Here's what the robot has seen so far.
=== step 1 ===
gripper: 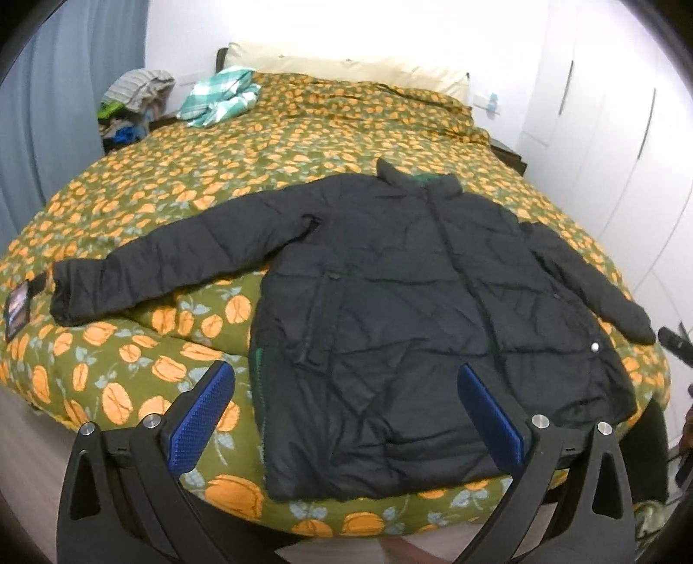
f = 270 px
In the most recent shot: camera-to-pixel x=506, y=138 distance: 1727 millimeters
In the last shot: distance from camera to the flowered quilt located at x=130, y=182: 536 millimeters
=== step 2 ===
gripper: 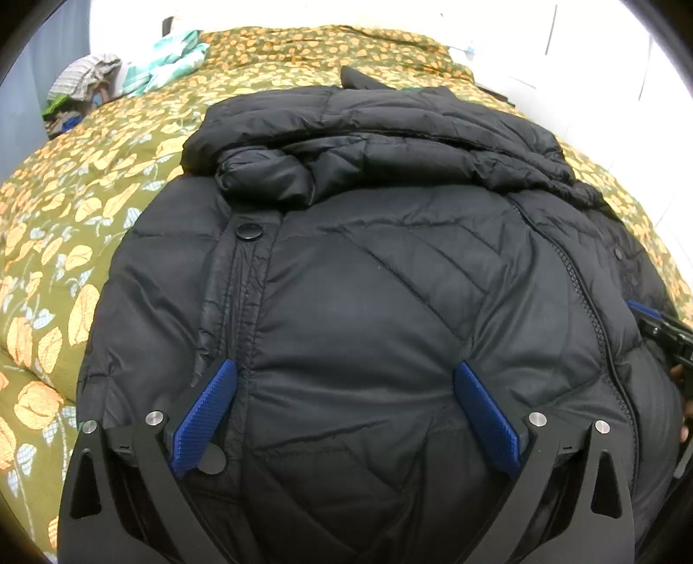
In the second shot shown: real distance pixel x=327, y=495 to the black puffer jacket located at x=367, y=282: 93 millimeters
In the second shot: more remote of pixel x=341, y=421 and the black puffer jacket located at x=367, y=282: The black puffer jacket located at x=367, y=282
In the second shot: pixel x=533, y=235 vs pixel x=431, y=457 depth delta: 49 millimeters
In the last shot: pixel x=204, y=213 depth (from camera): 133 millimeters
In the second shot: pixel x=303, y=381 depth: 104 millimeters
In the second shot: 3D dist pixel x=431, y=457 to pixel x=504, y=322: 71 millimeters
